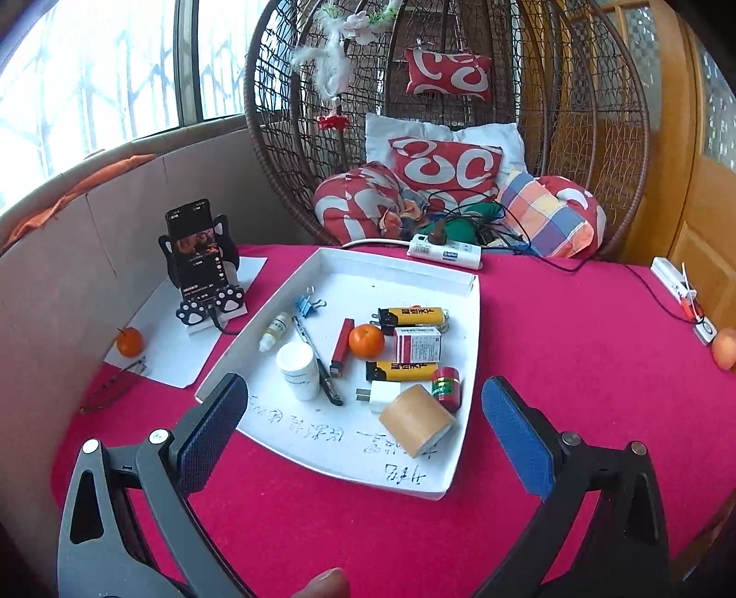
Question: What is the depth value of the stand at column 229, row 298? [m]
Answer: 0.365 m

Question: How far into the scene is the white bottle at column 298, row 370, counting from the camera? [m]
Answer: 0.247 m

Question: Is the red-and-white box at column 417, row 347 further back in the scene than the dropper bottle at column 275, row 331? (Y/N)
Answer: N

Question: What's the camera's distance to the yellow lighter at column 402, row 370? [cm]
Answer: 29.8 cm

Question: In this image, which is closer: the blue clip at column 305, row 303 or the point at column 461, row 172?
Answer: the blue clip at column 305, row 303

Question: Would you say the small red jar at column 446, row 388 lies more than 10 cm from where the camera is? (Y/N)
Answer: Y

